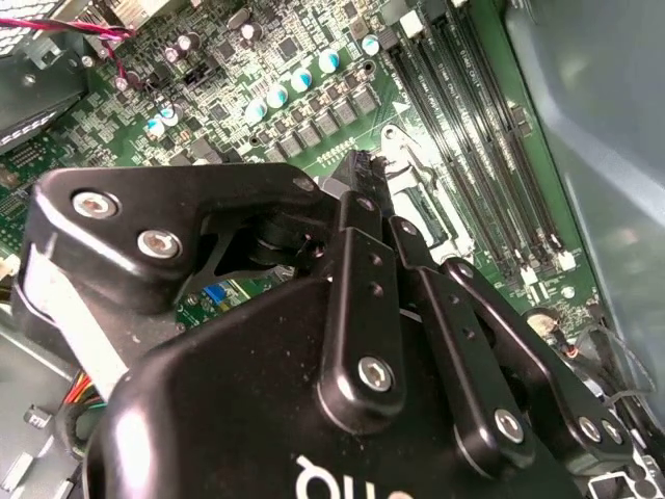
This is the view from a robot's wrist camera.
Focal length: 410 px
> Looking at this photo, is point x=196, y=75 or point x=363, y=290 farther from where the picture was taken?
Point x=196, y=75
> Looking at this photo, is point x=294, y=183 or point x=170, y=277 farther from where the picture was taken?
Point x=294, y=183
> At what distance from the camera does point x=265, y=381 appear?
6.6 cm
